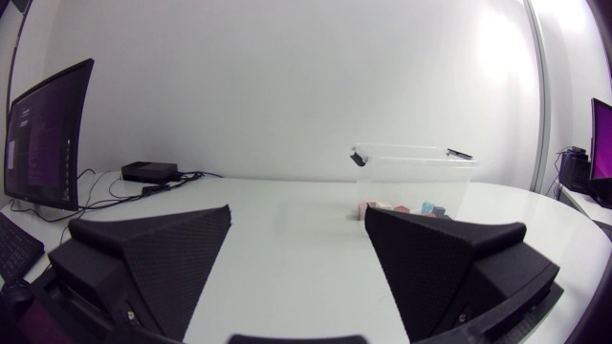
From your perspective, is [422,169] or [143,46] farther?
[143,46]

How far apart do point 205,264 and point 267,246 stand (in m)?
0.35

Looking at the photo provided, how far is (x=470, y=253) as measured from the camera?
37 millimetres

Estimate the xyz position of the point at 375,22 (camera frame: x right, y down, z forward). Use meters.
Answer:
(0.299, -0.511, 0.677)

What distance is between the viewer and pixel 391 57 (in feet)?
2.31

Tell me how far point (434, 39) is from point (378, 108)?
0.42m

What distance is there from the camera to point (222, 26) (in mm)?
709

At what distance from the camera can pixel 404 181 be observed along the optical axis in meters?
0.38

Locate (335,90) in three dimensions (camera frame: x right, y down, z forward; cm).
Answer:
(13.7, -23.6, 74.7)

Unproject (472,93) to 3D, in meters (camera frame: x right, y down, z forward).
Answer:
(0.786, -0.281, 0.703)

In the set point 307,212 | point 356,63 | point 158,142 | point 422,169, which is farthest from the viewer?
point 158,142

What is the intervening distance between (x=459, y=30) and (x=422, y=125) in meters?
0.52

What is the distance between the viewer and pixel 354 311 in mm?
230

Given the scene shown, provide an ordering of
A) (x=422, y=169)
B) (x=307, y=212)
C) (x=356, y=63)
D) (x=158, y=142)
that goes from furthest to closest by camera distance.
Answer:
1. (x=158, y=142)
2. (x=356, y=63)
3. (x=307, y=212)
4. (x=422, y=169)

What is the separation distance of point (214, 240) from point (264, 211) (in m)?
0.48

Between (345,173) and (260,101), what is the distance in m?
0.42

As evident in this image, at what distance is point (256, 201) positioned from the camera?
612 mm

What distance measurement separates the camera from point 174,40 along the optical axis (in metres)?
0.72

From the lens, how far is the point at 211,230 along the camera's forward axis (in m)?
0.08

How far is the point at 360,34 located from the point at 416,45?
0.24 metres

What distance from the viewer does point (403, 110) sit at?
0.75 metres

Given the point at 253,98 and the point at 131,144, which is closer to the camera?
the point at 253,98

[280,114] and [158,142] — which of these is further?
[158,142]
